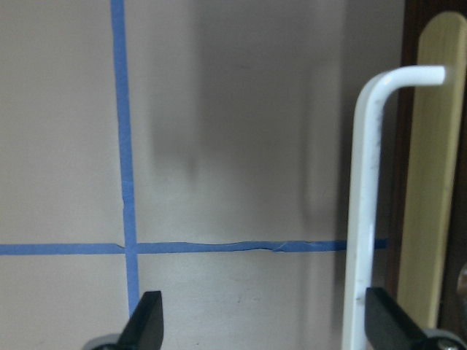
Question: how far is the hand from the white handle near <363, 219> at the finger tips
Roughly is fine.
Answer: 65mm

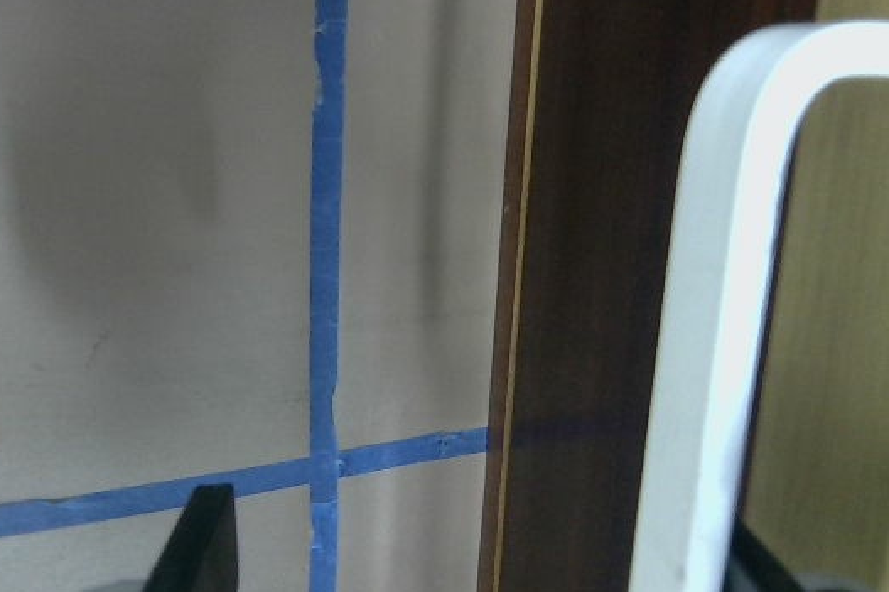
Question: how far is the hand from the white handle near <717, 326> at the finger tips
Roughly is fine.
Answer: 67mm

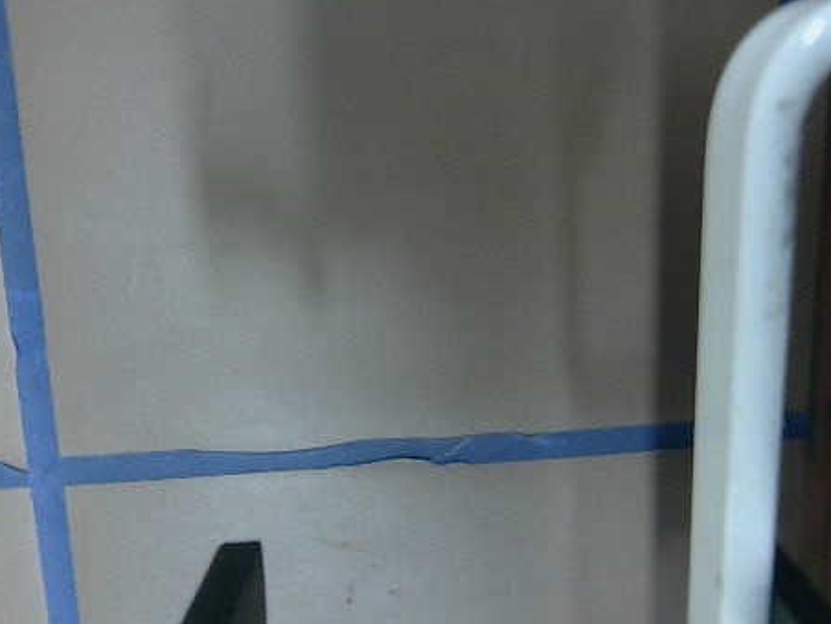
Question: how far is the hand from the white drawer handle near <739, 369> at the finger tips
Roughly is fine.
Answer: 60mm

